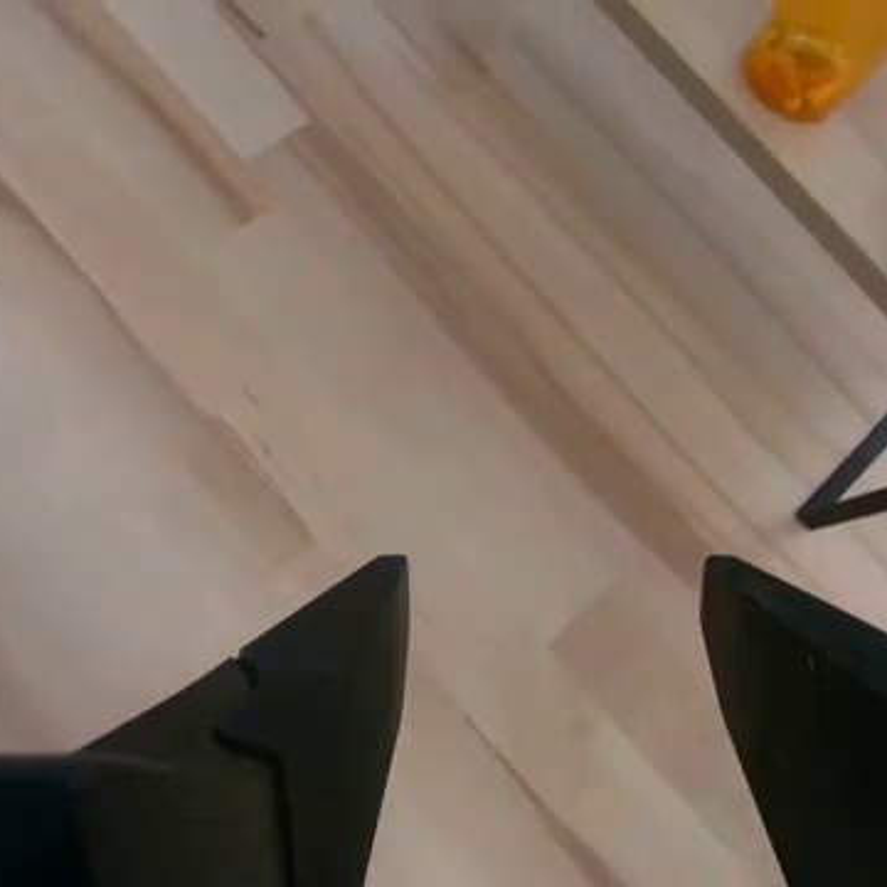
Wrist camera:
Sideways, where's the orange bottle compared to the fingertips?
93 mm right
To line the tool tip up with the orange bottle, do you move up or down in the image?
up
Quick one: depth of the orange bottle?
244 mm
